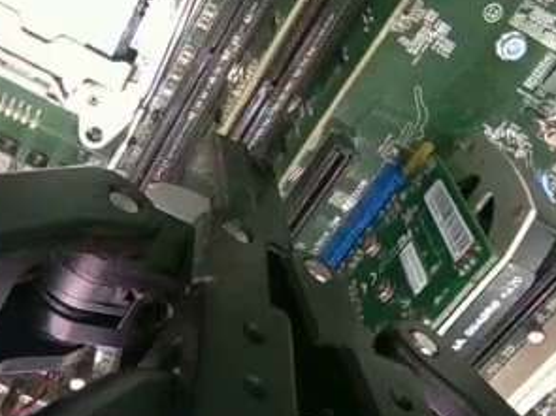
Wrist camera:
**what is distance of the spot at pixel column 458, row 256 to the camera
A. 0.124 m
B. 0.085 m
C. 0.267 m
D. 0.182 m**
D.

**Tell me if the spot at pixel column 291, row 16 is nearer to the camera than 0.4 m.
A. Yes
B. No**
A.

